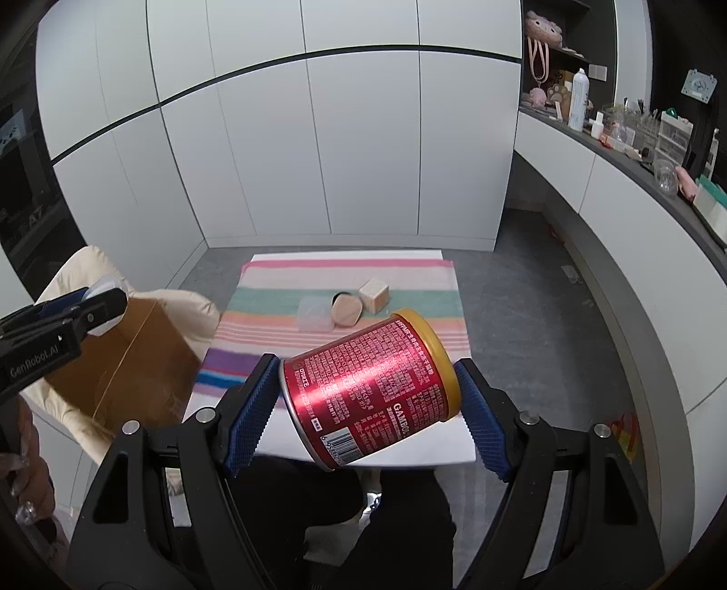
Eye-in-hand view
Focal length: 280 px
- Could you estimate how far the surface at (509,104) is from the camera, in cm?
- 90.0 cm
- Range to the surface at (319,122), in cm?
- 109.0 cm
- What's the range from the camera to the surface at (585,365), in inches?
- 34.8 in
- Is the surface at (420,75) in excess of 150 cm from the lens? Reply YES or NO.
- NO
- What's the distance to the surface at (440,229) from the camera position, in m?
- 1.418 m
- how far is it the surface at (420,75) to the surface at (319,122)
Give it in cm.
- 49.3 cm
